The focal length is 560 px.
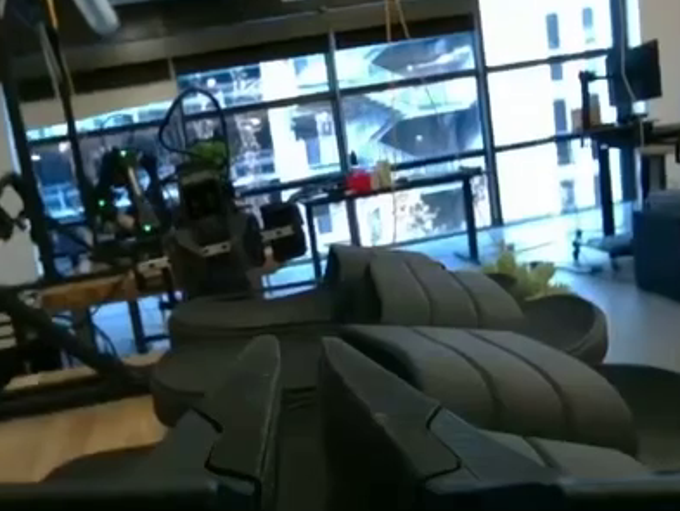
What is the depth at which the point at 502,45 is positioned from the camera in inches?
160.80

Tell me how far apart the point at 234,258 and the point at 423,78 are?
12.093ft

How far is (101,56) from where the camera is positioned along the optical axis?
135.41 inches

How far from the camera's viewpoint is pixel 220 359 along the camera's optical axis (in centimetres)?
31.2

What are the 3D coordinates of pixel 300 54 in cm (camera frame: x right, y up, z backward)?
(-27.4, 133.2, -375.2)

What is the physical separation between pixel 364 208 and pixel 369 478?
379.1 cm

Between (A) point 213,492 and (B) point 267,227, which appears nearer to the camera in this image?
(A) point 213,492

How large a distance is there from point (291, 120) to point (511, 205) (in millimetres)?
1708

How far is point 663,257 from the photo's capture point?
10.317 feet

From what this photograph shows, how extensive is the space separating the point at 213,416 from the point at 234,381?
0.037 ft

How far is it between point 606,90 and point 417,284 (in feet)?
12.28

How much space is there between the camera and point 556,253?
391.5cm

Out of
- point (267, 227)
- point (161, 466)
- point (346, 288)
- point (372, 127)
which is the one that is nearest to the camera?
point (161, 466)

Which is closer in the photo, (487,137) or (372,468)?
(372,468)

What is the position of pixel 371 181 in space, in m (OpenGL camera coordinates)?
(0.190, 0.491, -3.801)

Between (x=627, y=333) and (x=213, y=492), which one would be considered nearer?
(x=213, y=492)

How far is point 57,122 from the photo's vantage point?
304.7 centimetres

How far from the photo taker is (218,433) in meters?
0.07

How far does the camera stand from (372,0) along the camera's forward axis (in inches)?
150.91

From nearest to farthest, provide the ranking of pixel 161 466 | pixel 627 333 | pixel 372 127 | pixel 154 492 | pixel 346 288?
pixel 154 492, pixel 161 466, pixel 346 288, pixel 627 333, pixel 372 127

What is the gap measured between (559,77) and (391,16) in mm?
1279

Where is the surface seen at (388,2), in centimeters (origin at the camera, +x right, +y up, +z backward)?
(30.8, 168.3, -384.7)

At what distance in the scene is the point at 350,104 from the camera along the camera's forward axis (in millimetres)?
3872
